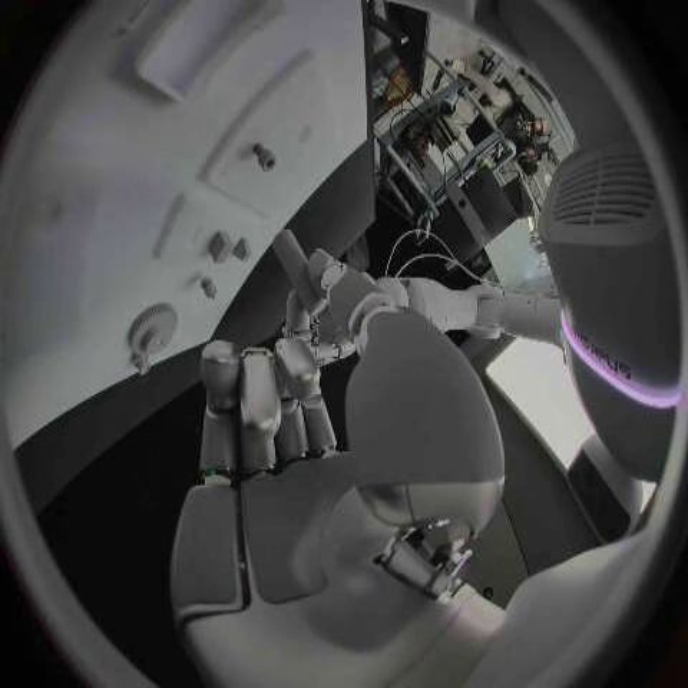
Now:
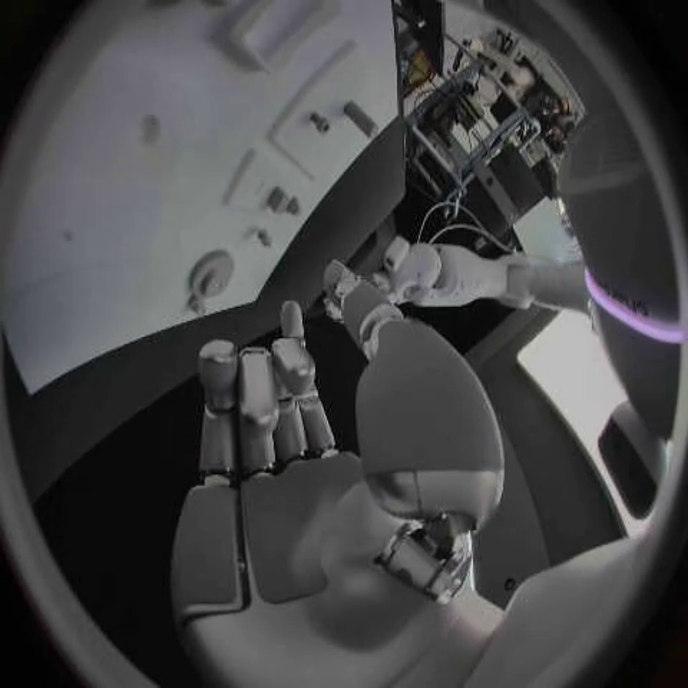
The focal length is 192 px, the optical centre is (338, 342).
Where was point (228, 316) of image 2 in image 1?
[181, 357]
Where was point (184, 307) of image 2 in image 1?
[125, 364]
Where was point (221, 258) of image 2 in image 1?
[161, 313]
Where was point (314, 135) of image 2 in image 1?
[258, 170]
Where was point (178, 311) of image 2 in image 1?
[119, 368]
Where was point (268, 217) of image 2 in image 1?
[211, 264]
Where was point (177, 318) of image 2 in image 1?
[118, 375]
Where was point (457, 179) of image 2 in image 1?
[430, 201]
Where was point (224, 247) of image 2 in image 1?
[163, 300]
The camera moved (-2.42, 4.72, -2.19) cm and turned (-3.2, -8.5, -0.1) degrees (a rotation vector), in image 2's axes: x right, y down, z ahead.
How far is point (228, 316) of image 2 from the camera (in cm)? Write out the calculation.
Match in image 1: (181, 357)
Lens distortion: too large to triangulate
Depth by eye ~ 34.3 cm
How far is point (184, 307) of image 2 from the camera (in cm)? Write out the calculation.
Match in image 1: (125, 364)
Lens distortion: too large to triangulate
Depth by eye ~ 20.5 cm
